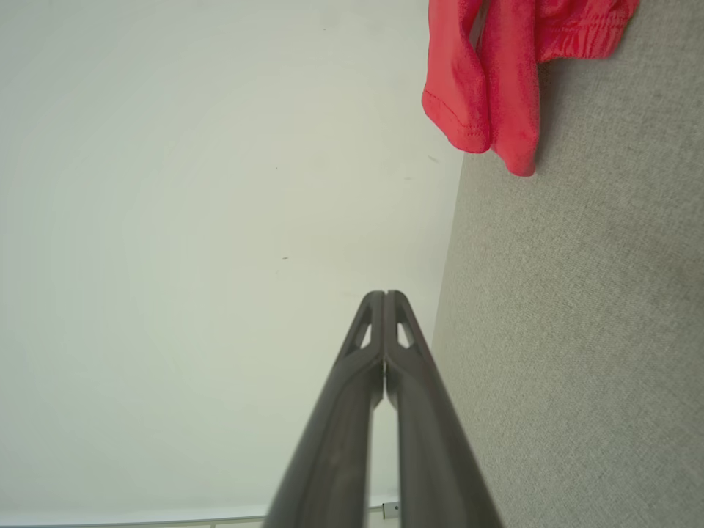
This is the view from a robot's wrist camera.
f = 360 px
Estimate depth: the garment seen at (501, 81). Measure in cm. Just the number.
17.7
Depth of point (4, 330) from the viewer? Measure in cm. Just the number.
65.8
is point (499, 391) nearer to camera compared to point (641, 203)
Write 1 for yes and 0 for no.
0
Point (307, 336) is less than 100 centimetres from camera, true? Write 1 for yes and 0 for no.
1
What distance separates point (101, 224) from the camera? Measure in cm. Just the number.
56.8
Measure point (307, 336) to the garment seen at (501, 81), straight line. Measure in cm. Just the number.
58.1
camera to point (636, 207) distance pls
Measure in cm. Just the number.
13.4
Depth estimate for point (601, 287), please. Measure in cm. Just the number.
15.4
